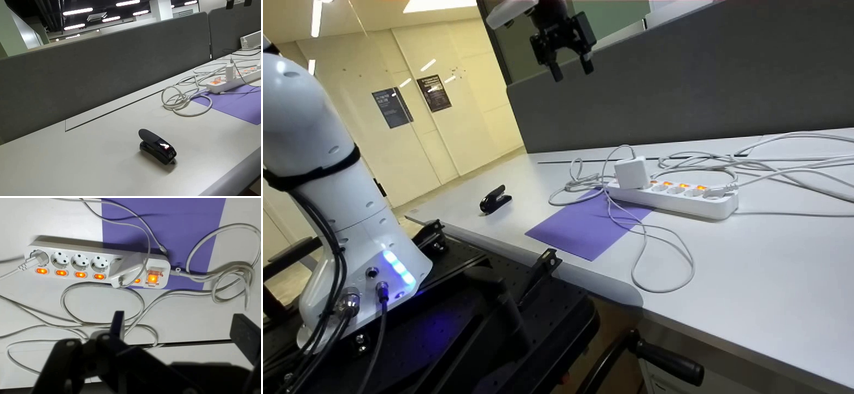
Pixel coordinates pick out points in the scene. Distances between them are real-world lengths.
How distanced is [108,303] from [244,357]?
1.662ft

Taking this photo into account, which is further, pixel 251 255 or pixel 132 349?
pixel 251 255

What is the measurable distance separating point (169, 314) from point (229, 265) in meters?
0.20

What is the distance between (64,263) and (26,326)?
0.814 feet

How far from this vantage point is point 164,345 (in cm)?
63.5

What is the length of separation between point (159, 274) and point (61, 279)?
0.24 meters

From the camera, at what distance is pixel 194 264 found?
1.588 ft

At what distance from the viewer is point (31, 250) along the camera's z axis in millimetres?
428

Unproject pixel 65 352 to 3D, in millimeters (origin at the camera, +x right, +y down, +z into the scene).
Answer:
(-32, 28, 102)

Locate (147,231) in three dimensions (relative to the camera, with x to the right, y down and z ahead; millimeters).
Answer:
(38, -143, 443)

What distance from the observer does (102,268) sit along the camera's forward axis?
465 mm

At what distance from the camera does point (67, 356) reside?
3.88 inches

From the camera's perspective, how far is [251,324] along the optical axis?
132 mm

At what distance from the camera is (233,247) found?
0.46 m

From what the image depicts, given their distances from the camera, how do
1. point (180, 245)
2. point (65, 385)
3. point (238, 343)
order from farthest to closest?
point (180, 245) → point (238, 343) → point (65, 385)

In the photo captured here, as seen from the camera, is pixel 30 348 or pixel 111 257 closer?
pixel 111 257

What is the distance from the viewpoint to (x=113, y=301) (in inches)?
21.33

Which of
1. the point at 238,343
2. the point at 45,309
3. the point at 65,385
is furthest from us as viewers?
the point at 45,309

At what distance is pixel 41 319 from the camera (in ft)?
1.87

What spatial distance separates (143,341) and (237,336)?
0.49m

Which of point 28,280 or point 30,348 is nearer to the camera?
point 28,280

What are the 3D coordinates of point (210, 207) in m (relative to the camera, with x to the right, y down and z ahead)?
(0.169, -0.189, 0.416)

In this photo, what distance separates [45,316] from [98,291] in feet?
0.56
